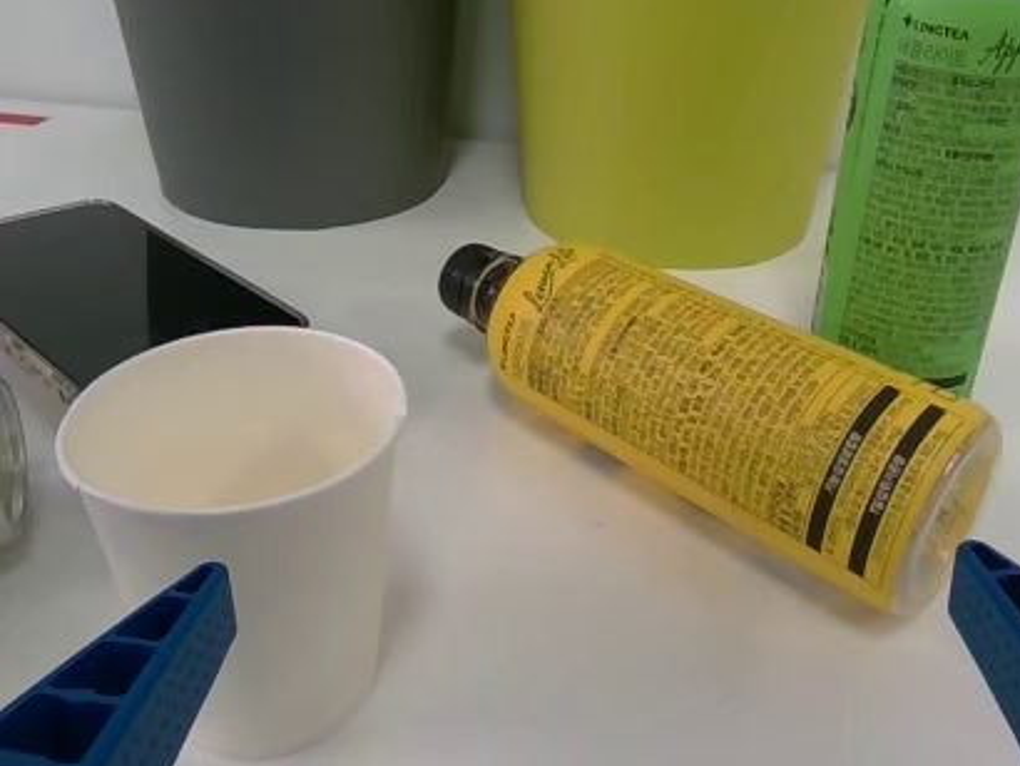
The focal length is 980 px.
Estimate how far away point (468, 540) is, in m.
0.30
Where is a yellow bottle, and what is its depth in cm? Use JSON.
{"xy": [881, 486], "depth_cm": 25.2}
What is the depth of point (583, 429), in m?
0.32
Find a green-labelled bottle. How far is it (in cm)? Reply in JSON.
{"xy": [959, 60], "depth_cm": 29.5}
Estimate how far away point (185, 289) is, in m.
0.36
